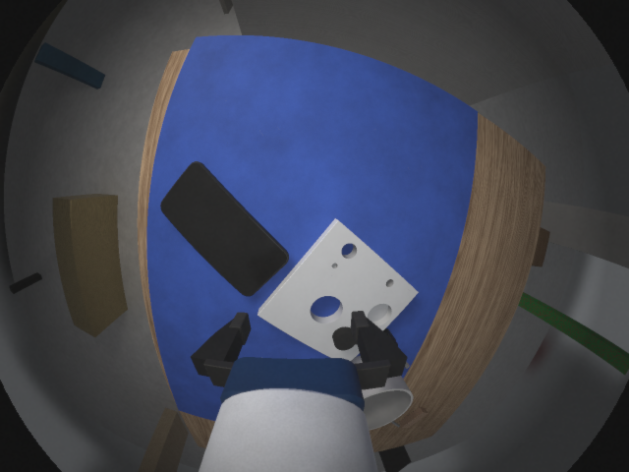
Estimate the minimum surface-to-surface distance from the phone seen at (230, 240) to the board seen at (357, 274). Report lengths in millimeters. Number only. 10
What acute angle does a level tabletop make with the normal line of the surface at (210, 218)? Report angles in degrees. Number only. 90
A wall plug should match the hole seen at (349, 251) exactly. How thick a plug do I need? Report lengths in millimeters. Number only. 16
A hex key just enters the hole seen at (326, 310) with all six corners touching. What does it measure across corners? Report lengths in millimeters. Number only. 36
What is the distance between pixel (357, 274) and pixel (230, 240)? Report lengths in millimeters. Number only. 134
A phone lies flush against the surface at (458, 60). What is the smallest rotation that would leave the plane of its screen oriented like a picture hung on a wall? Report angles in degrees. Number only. 0
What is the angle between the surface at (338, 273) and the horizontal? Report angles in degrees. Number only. 1
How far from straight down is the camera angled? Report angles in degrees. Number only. 13
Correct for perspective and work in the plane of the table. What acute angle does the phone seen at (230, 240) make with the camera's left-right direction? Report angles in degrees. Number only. 47
